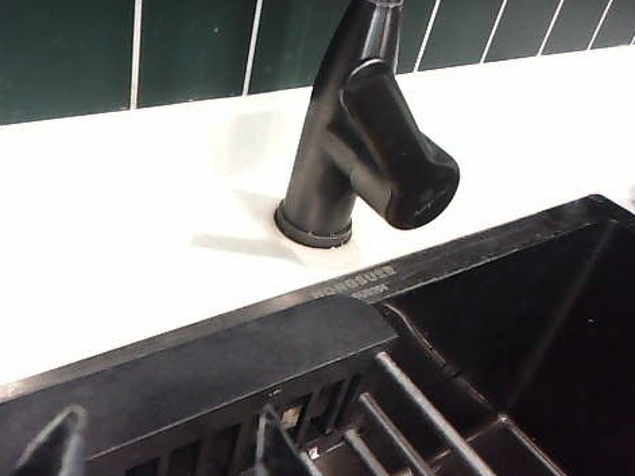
What's the remaining forward stroke to the faucet at (335, 170)? Answer in centimeters. Digits only.
Answer: 22.8
The faucet at (335, 170) right of the gripper? Reply YES or NO.
Answer: YES
